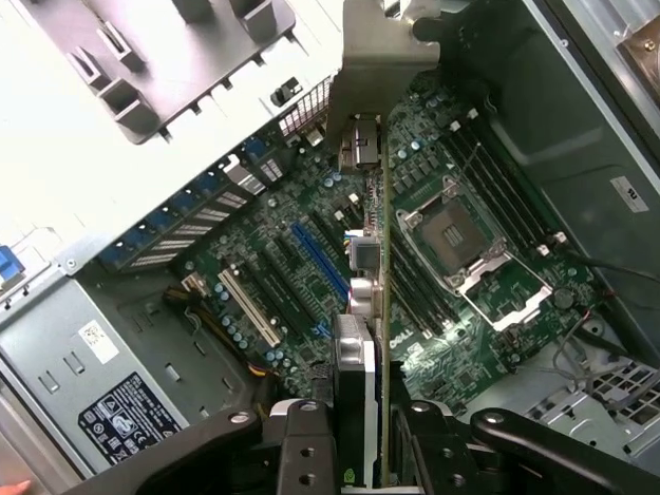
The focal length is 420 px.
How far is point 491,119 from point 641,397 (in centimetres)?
28.4

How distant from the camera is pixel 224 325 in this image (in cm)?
40.1

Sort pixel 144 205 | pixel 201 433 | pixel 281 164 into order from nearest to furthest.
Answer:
pixel 201 433, pixel 144 205, pixel 281 164

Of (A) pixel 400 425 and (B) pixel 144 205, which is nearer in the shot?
(A) pixel 400 425

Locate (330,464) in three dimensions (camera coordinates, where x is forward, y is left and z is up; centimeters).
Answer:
(7.9, 0.0, -4.2)

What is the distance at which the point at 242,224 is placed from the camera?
403mm

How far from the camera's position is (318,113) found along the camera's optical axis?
1.200ft

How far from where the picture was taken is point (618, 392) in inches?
15.16

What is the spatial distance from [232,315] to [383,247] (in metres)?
0.30

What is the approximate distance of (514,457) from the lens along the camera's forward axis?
92mm

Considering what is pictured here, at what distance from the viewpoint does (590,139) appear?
29.2 cm

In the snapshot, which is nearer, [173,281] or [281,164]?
[281,164]

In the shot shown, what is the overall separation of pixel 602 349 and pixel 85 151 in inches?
22.41

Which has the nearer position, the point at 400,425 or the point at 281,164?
the point at 400,425

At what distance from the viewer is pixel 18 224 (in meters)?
0.42

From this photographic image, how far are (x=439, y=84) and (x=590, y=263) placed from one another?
215 millimetres

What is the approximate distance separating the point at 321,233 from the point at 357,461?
295 millimetres

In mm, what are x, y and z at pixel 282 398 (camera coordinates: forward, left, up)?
(371, 43, -135)

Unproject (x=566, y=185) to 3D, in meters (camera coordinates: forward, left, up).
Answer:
(0.358, -0.205, 0.054)

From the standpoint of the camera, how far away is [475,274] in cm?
39.5

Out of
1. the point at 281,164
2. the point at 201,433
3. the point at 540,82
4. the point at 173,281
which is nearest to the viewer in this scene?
the point at 201,433

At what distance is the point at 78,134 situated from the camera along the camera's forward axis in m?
0.42

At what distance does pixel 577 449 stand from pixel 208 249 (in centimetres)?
36.2
